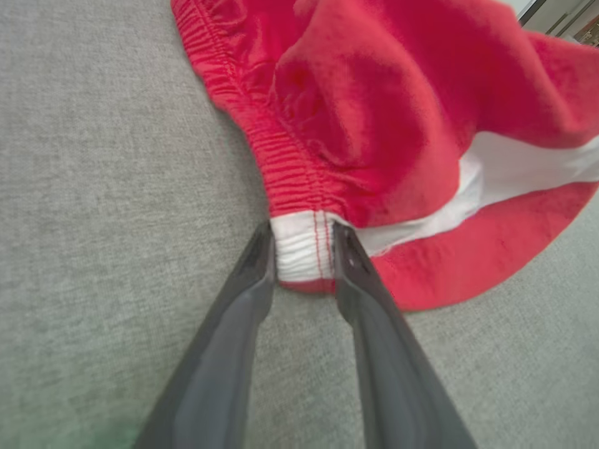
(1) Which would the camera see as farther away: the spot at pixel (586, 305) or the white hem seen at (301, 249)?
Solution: the spot at pixel (586, 305)
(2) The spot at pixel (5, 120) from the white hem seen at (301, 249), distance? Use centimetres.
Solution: around 10.4 cm
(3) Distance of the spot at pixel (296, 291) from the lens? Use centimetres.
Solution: around 10.5 cm
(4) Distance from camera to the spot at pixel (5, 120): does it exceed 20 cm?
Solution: no
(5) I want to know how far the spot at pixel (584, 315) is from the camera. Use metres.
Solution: around 0.191 m
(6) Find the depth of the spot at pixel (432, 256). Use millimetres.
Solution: around 125 mm
